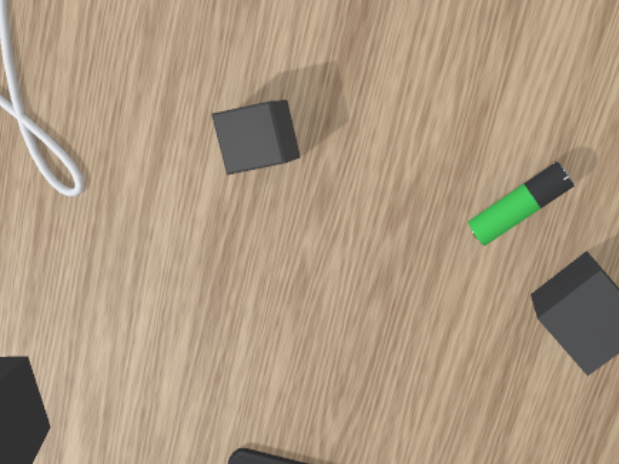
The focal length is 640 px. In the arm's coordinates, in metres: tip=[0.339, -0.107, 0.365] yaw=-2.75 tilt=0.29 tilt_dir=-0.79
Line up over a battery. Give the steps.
Battery: pixel (521, 203)
Going straight down, the gripper lands at: (445, 165)
Gap right in the picture ≈ 0.045 m
Gap up in the picture ≈ -0.021 m
Picture right, in the arm's axes = (cos(yaw), sin(yaw)) = (cos(-2.75), sin(-2.75)) = (-0.924, -0.382)
Picture up, in the arm's axes = (-sin(yaw), cos(yaw)) = (0.382, -0.924)
Move = gap right · picture right + gap up · picture up = 0.045 · (-0.924, -0.382) + (-0.021) · (0.382, -0.924) = (-0.050, 0.002) m
New position = tip + move = (0.339, -0.107) + (-0.050, 0.002) = (0.289, -0.105) m
Length of the move = √((-0.050)² + 0.002²) = 0.050 m
Lined up before the move (within 0.02 m)? 0.050 ≥ 0.02, so no
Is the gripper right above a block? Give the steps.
Block: pixel (256, 136)
Going straight down, the gripper lands at: (445, 165)
Gap right in the picture ≈ -0.108 m
Gap up in the picture ≈ 0.021 m
Picture right, in the arm's axes = (cos(yaw), sin(yaw)) = (cos(-2.75), sin(-2.75)) = (-0.924, -0.382)
Picture up, in the arm's axes = (-sin(yaw), cos(yaw)) = (0.382, -0.924)
Move = gap right · picture right + gap up · picture up = -0.108 · (-0.924, -0.382) + 0.021 · (0.382, -0.924) = (0.108, 0.022) m
New position = tip + move = (0.339, -0.107) + (0.108, 0.022) = (0.447, -0.085) m
Length of the move = √(0.108² + 0.022²) = 0.110 m
Lined up (within 0.02 m)? 0.110 ≥ 0.02, so no
